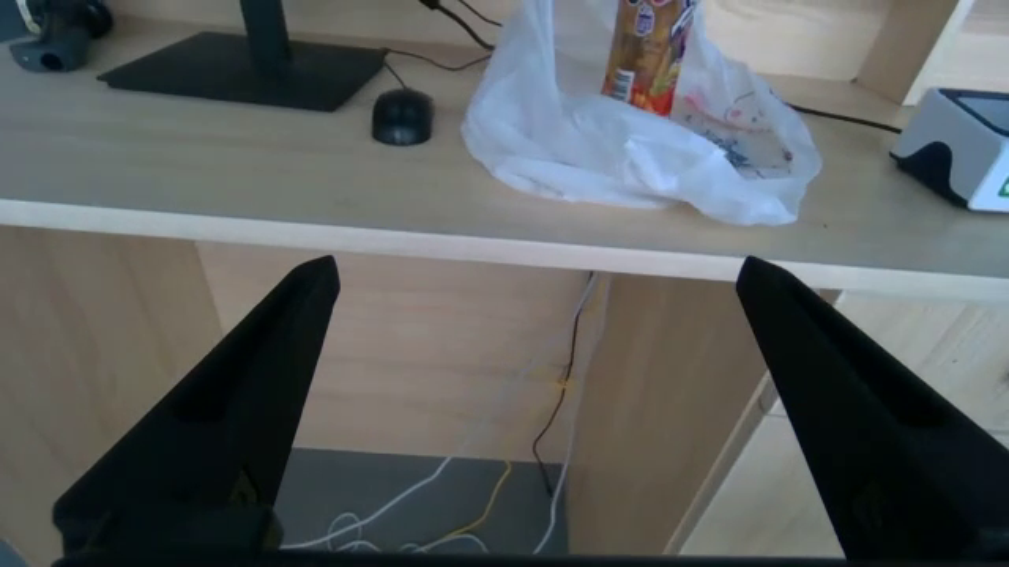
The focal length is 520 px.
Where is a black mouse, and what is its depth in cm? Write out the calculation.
Position in the image: (404, 107)
Endpoints: (372, 117), (432, 117)
Span in pixels = 432 - 372 = 60 px
Actual span: about 4.9 cm
Depth = focal length * actual span / span in pixels = 520 * 4.9 / 60 = 42.5 cm
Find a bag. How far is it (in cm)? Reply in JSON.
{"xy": [562, 140], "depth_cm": 35.7}
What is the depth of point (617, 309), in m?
0.812
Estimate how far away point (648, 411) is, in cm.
67.0
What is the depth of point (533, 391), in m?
1.076
